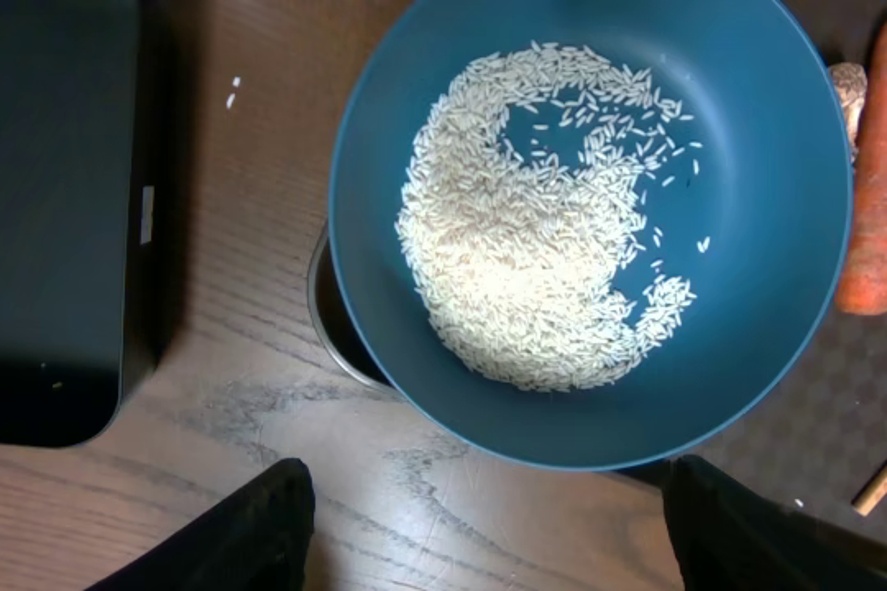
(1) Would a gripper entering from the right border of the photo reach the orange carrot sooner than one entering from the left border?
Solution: yes
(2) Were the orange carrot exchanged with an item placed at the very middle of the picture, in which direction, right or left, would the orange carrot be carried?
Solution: left
